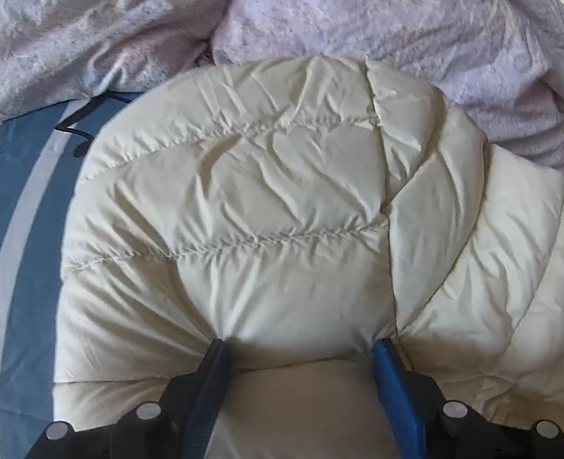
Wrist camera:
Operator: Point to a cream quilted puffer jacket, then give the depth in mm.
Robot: (285, 217), 112mm
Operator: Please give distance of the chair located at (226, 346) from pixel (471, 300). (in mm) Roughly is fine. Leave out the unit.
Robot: not in the image
